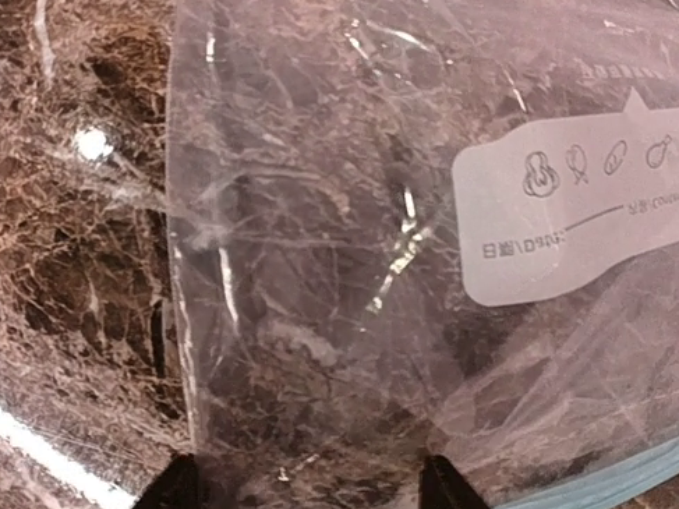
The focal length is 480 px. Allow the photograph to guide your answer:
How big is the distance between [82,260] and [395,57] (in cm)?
8.4

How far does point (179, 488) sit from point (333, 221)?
0.062 metres

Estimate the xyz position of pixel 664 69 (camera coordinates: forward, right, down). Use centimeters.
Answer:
(11.0, 9.6, -5.2)

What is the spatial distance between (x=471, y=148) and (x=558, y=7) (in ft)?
0.166

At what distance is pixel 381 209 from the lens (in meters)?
0.101

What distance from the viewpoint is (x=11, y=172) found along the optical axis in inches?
3.68

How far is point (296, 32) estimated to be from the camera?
100 mm

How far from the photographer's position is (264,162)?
0.099 m

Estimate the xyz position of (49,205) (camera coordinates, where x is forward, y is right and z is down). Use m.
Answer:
(0.094, -0.066, -0.011)

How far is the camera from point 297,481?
0.324 ft

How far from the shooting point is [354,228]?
3.97 inches

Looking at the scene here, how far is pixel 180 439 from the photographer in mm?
97

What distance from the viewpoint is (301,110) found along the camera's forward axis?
10.0cm

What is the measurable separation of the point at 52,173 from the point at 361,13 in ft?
0.266

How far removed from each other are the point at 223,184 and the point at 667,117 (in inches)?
4.74

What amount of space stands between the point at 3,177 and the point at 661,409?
181 millimetres

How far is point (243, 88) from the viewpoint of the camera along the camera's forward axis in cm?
9.9

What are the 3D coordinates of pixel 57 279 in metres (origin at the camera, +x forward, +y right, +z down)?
(0.094, -0.063, 0.006)
